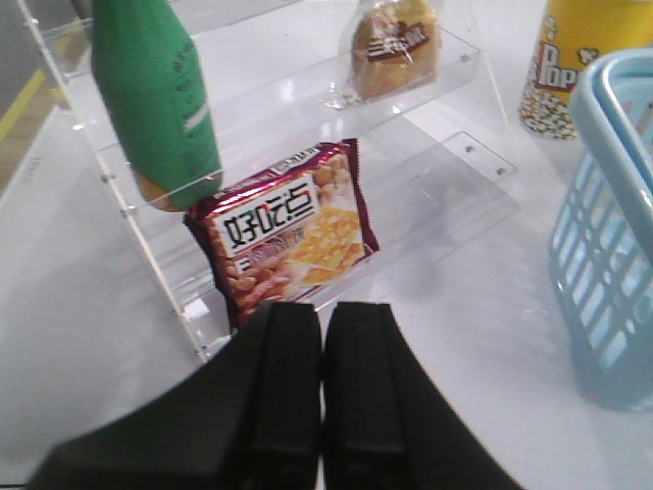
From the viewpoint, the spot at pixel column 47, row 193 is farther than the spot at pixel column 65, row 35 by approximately 18 cm.
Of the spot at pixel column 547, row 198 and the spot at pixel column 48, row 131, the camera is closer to the spot at pixel column 547, row 198.
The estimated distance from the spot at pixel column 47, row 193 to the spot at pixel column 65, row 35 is 23 cm.
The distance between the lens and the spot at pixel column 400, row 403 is 8 cm.
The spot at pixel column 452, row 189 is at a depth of 53 cm.
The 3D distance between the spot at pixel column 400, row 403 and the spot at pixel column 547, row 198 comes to 49 cm.
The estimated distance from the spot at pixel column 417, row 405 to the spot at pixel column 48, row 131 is 65 cm.
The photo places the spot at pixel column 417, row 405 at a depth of 8 cm.
